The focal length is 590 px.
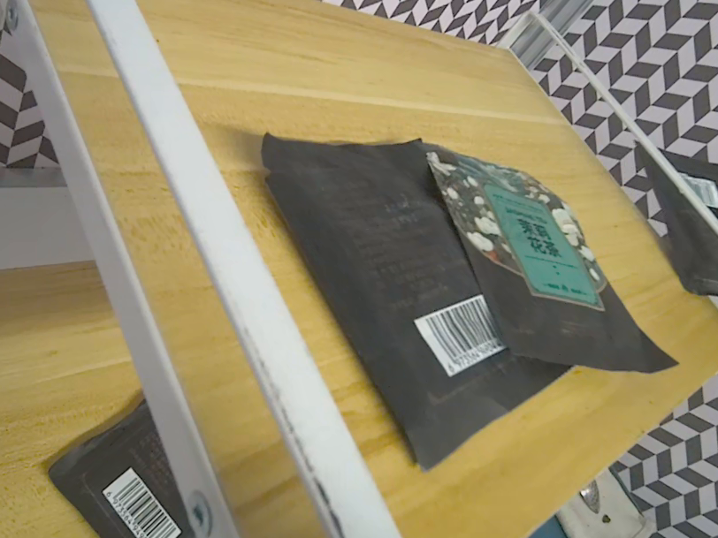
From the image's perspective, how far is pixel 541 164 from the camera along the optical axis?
29.9cm

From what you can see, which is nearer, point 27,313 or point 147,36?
point 147,36

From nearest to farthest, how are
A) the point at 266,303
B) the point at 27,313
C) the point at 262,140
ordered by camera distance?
1. the point at 266,303
2. the point at 262,140
3. the point at 27,313

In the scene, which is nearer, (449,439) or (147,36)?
(147,36)

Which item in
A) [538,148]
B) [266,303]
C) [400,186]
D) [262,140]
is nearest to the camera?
[266,303]

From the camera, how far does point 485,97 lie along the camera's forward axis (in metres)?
0.305

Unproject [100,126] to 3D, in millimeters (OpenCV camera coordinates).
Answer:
(-59, -30, 126)

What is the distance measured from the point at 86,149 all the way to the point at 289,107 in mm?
83

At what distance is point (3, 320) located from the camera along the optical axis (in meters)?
0.266

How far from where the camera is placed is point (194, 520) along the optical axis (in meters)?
0.109

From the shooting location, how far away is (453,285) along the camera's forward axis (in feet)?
0.607

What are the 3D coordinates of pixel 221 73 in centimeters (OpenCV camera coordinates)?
(-4.3, -5.7, 17.8)

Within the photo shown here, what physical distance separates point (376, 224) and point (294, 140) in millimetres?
34

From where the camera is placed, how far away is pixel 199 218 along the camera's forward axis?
0.103m

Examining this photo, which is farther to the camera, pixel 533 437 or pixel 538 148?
pixel 538 148

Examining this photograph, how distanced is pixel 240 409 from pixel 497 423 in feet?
0.268

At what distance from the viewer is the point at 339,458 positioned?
0.311 ft

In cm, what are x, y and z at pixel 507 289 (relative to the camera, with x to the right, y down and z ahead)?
(4.6, 0.5, 20.2)

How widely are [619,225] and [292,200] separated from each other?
0.211 metres

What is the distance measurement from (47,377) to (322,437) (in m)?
0.225

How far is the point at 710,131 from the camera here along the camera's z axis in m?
0.742

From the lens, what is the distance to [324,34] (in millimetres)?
234
